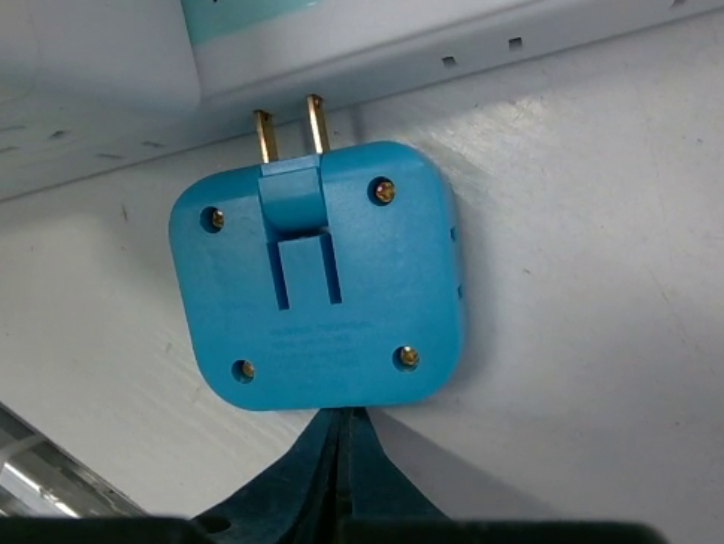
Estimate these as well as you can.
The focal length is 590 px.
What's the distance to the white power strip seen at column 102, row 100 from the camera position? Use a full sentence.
In this image, the depth of the white power strip seen at column 102, row 100 is roughly 3.9 in.
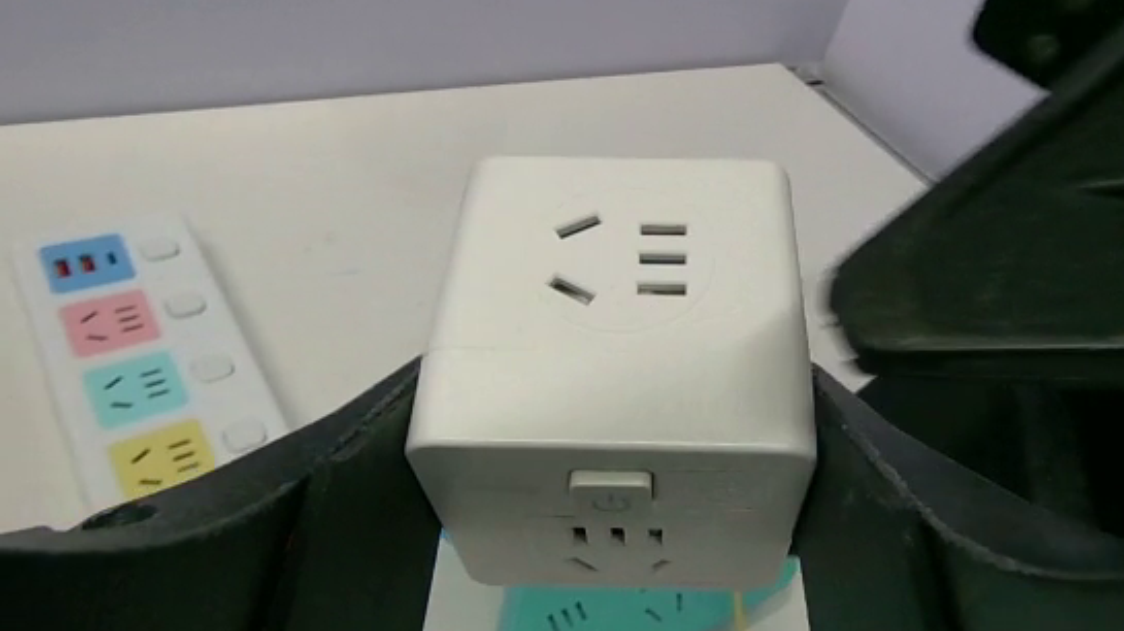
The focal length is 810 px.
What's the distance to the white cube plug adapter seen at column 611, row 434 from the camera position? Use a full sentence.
In this image, the depth of the white cube plug adapter seen at column 611, row 434 is roughly 4.4 in.
